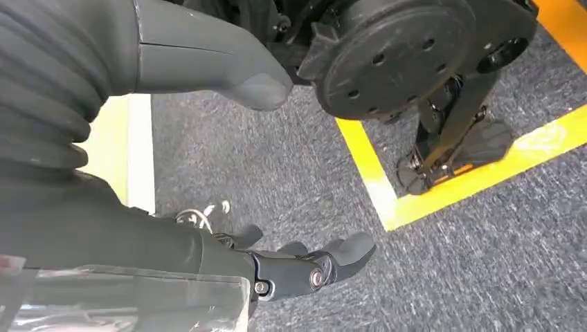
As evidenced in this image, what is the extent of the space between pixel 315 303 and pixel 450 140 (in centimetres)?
53.7

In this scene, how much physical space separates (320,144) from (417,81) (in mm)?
664

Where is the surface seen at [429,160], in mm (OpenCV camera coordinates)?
(260, -15, 574)

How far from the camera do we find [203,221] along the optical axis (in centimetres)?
107.6

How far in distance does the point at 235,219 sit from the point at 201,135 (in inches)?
17.12

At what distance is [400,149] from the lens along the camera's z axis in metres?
0.737

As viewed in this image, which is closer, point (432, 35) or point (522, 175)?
point (432, 35)

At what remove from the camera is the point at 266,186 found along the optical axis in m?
0.978

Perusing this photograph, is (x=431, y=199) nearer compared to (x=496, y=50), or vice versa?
(x=496, y=50)

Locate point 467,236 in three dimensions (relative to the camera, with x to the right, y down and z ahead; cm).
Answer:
(35.4, 14.1, 60.8)

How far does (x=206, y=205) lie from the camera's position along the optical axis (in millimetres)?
1142

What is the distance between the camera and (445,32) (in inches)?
7.38

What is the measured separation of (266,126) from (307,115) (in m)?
0.170

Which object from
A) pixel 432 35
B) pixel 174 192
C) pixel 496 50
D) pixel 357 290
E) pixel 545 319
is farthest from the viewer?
pixel 174 192

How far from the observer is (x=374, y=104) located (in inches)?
9.32

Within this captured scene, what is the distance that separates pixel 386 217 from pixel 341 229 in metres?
0.127

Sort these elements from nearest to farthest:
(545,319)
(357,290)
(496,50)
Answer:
(496,50) → (545,319) → (357,290)

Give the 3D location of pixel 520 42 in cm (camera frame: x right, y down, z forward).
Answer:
(22.8, -12.6, 29.8)

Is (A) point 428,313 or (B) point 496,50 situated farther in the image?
(A) point 428,313

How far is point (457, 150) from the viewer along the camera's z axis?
547 millimetres

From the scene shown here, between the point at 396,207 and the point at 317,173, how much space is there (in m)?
0.250

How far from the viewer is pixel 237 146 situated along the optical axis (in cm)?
111.0

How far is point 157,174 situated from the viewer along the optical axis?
1.409 meters
